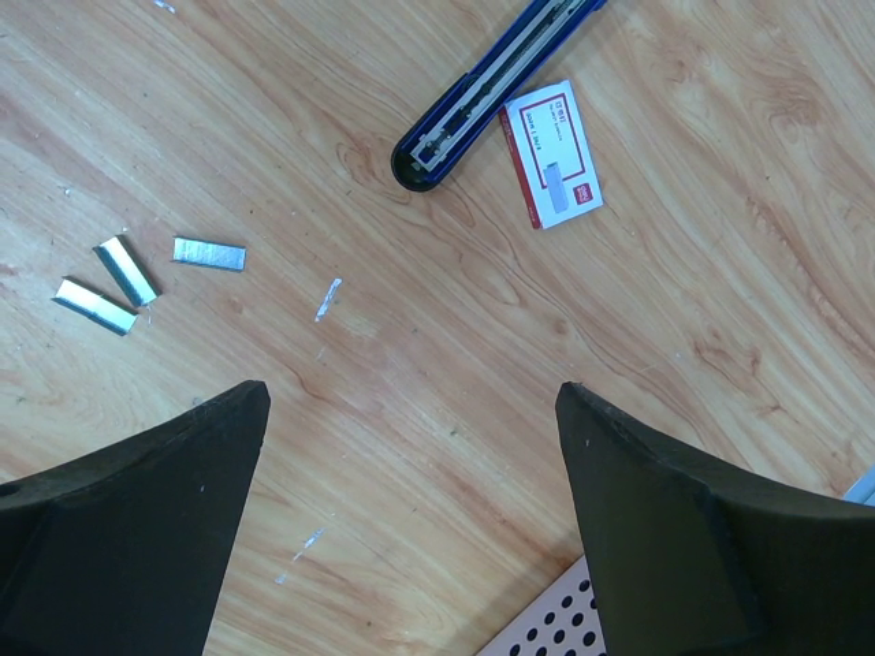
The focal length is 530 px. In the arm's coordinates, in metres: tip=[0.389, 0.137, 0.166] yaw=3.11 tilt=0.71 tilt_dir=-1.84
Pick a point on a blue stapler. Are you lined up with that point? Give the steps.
Blue stapler: pixel (445, 133)
Going straight down, the gripper lands at: (366, 312)
Offset right in the image ≈ 0.036 m
Offset up in the image ≈ 0.090 m
Image right, in the arm's axes = (cos(yaw), sin(yaw)) = (cos(3.11), sin(3.11)) = (-1.000, 0.032)
Image up, in the arm's axes = (-sin(yaw), cos(yaw)) = (-0.032, -1.000)
Move = offset right × image right + offset up × image up = 0.036 × (-1.000, 0.032) + 0.090 × (-0.032, -1.000) = (-0.039, -0.089) m
Goal = tip + move = (0.389, 0.137) + (-0.039, -0.089) = (0.350, 0.048) m
Length of the move = √((-0.039)² + (-0.089)²) = 0.097 m
Lined up (within 0.02 m)? 0.097 ≥ 0.02, so no
